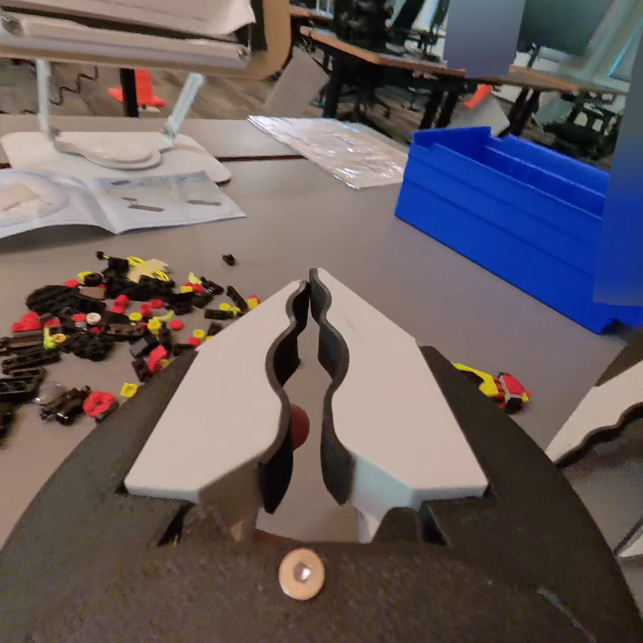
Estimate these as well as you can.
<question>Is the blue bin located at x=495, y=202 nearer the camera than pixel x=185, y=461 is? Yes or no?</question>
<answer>no</answer>
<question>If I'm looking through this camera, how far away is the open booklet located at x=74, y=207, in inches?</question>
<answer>12.9 in</answer>
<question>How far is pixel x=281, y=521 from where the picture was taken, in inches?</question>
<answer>7.7 in</answer>
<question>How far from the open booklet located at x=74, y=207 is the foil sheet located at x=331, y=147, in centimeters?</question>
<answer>46.0 cm</answer>
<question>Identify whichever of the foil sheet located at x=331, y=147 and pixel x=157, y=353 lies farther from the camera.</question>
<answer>the foil sheet located at x=331, y=147</answer>
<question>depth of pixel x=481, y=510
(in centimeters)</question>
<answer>6.4 cm</answer>
